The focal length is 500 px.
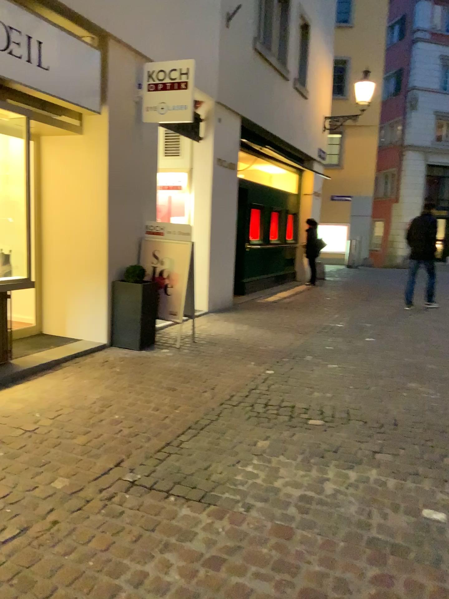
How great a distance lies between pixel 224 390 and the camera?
13.2 feet

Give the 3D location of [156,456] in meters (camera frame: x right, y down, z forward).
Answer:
(-0.39, 0.95, 2.88)

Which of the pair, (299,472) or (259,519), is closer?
(259,519)

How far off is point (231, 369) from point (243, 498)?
7.15 feet

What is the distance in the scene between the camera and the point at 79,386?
3949mm

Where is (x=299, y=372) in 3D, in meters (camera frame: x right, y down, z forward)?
(0.70, 0.73, 4.55)

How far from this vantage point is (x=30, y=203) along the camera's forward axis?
416 centimetres

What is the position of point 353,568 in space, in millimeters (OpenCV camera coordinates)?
(504, 1073, 1928)

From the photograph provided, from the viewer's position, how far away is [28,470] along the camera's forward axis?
105 inches

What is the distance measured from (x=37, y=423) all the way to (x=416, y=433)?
2.47m

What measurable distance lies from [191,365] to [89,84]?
2.80 meters

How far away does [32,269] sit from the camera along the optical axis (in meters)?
4.25

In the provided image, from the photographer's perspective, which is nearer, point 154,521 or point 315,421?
point 154,521

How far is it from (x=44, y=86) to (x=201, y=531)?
367 centimetres

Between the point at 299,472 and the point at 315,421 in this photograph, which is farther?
the point at 315,421

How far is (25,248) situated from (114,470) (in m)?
2.28

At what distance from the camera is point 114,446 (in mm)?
2977

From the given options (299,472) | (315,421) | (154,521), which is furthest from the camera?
(315,421)

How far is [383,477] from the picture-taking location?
2625 millimetres

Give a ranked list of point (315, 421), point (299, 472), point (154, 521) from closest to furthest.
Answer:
point (154, 521), point (299, 472), point (315, 421)

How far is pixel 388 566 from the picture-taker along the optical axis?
194cm

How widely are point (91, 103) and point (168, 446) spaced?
3323mm

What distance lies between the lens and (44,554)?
2006 millimetres
